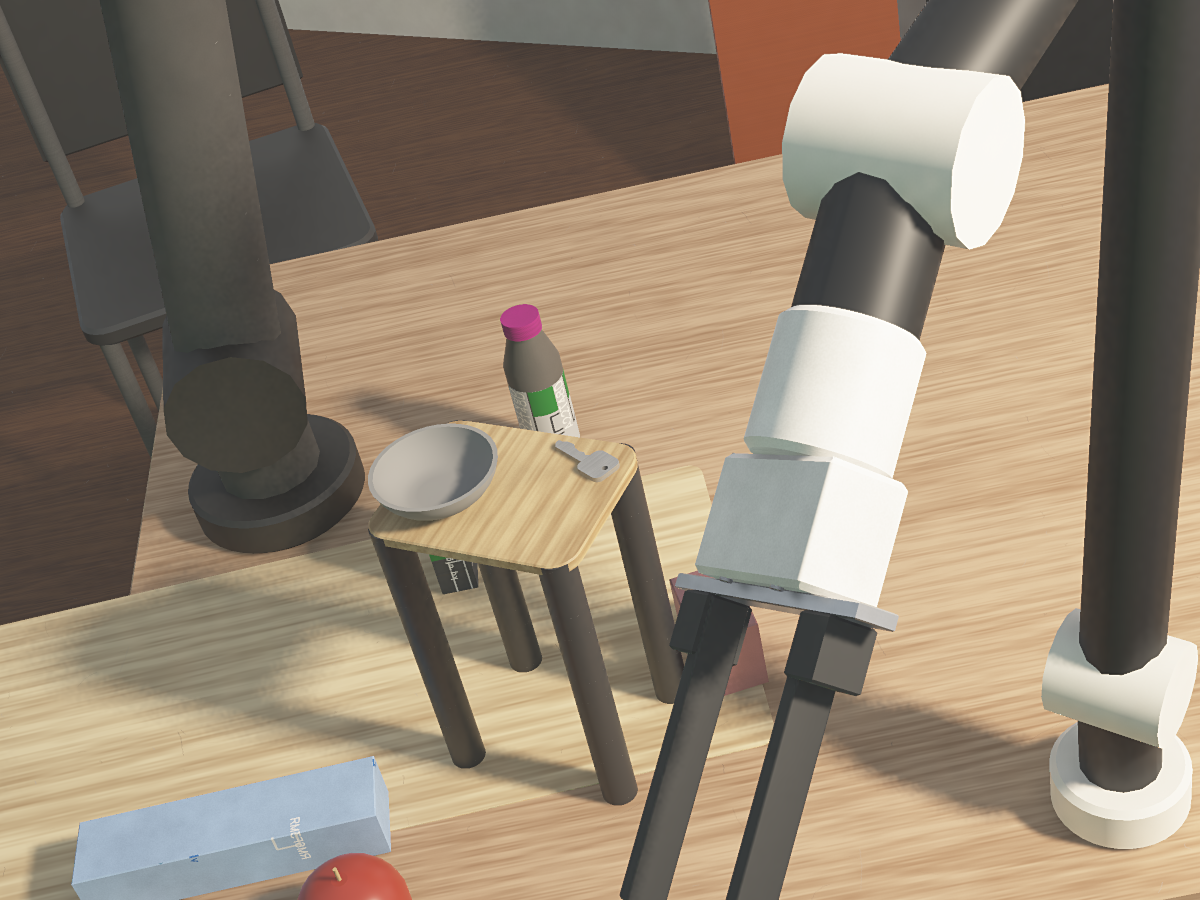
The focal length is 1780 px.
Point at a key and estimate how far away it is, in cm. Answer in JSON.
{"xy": [591, 463], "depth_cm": 107.6}
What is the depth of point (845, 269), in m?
0.630
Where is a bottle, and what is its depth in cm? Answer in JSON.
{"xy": [536, 374], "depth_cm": 135.9}
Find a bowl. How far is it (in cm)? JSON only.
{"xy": [434, 471], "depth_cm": 109.8}
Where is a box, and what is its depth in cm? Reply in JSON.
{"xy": [234, 835], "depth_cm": 114.1}
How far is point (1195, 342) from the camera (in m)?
1.397
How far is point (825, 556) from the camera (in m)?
0.603
